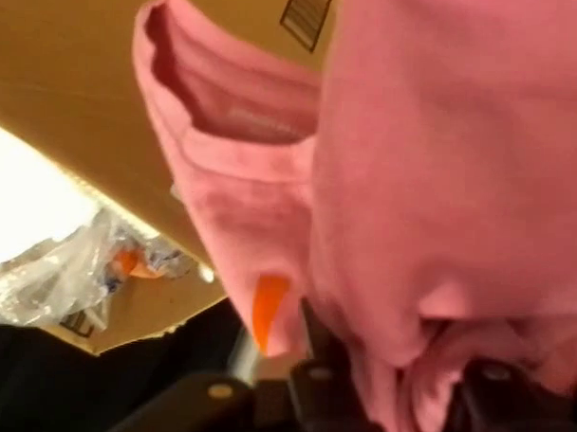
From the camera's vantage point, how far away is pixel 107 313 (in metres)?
0.639

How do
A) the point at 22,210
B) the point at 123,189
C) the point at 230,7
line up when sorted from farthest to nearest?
the point at 230,7 > the point at 22,210 > the point at 123,189

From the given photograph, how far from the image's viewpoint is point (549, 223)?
0.148 metres

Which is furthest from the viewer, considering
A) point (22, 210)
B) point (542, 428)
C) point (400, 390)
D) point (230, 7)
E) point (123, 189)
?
point (230, 7)

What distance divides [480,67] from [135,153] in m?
0.315

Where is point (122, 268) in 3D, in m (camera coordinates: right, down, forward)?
(-0.145, 0.046, 0.600)

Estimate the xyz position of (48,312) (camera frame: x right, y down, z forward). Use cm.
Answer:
(-20.5, 8.2, 57.9)

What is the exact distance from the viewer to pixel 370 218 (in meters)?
0.147

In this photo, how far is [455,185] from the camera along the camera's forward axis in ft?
0.485

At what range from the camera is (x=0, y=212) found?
49.4 cm

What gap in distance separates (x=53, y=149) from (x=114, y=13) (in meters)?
0.114

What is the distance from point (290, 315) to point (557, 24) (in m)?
0.084

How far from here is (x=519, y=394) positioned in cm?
12.3

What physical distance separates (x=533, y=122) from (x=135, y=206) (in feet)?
1.019

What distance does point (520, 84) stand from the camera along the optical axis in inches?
5.97

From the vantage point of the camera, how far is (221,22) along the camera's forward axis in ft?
1.717

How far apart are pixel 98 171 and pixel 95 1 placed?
120mm

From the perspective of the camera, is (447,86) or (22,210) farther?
(22,210)

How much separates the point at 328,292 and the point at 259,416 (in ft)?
0.118

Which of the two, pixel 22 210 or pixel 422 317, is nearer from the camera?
pixel 422 317

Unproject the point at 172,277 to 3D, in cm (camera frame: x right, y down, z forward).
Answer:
(-10.2, 5.4, 60.0)

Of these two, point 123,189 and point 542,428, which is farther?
point 123,189

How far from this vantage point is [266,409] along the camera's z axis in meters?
0.122
